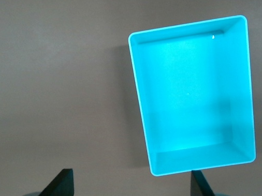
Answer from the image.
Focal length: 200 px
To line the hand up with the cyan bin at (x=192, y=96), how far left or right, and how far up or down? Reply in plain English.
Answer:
The gripper is lined up with the cyan bin at (x=192, y=96) once it moves 131 mm right and 32 mm up.
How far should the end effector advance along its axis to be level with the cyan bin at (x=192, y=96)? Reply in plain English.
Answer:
The remaining forward travel before the fingers are even with the cyan bin at (x=192, y=96) is 356 mm.
